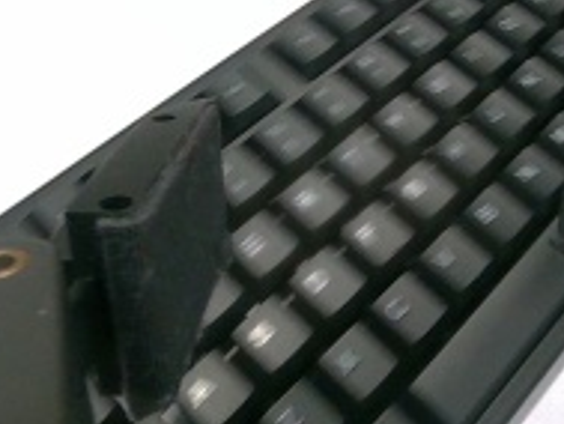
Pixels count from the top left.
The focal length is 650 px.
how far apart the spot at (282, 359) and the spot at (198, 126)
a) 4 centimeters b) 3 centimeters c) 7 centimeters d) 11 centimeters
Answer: c)
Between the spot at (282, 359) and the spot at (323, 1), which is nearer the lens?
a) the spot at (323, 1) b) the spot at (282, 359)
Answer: b)
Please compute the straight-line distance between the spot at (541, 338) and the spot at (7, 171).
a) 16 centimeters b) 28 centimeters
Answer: a)
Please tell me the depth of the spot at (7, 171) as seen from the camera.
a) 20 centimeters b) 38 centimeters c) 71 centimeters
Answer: a)
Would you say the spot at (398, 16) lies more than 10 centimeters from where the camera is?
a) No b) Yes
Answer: b)
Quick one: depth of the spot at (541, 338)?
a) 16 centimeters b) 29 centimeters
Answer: a)
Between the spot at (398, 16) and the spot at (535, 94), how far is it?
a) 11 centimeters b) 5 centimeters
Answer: b)
